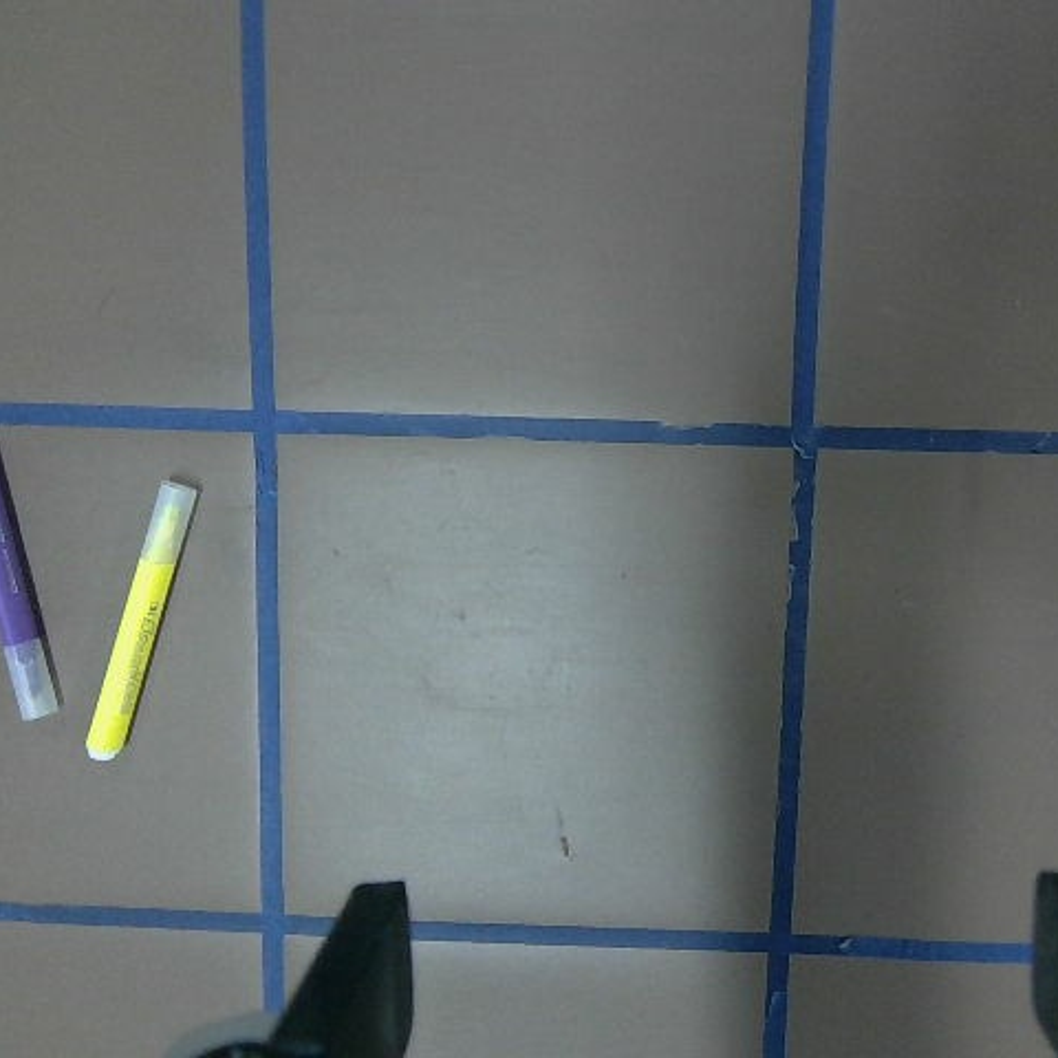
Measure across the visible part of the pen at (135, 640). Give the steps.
Actual size: about 13.4 cm
Edges: (101, 758), (180, 485)
Size in pixels = sqrt((180 - 101)^2 + (758 - 485)^2) = 284 px
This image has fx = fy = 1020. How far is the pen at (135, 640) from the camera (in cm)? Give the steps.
Depth = focal length * actual size / size in pixels = 1020 * 13.4 / 284 = 48.1 cm
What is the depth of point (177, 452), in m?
0.460
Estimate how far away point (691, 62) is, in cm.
43.3
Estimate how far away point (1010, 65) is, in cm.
43.0
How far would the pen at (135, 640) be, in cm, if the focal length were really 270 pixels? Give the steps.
Depth = focal length * actual size / size in pixels = 270 * 13.4 / 284 = 12.7 cm
